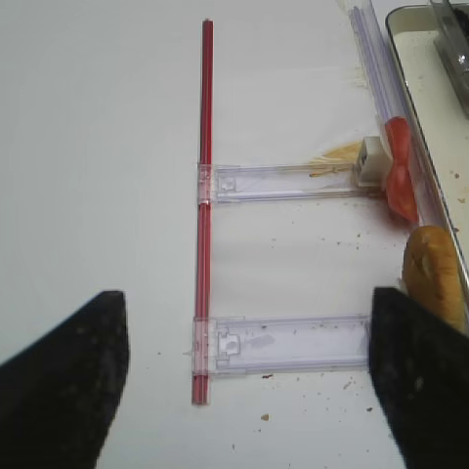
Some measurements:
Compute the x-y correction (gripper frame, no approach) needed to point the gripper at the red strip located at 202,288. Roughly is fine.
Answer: left by 3 cm; down by 11 cm
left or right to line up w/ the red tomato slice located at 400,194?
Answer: right
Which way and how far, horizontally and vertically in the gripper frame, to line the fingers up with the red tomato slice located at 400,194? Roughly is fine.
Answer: right by 12 cm; down by 5 cm
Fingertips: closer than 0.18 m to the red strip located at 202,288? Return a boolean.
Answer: false
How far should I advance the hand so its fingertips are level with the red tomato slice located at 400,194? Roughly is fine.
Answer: 23 cm
